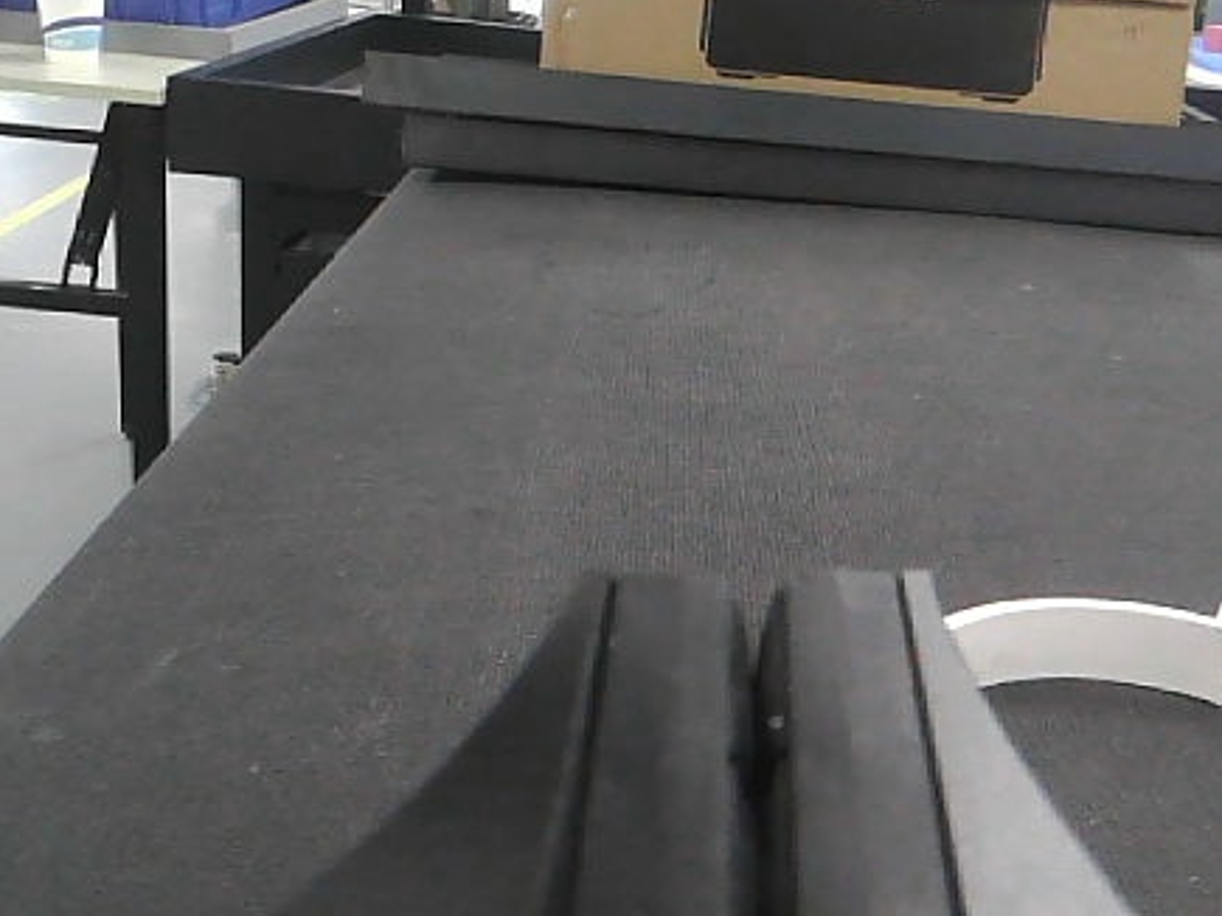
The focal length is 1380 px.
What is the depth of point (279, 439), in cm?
54.6
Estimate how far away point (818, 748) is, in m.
0.09
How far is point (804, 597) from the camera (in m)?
0.10
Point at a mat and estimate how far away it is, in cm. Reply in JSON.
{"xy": [990, 389], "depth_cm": 66.0}
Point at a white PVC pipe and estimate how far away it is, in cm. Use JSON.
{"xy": [1102, 642], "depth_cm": 43.2}
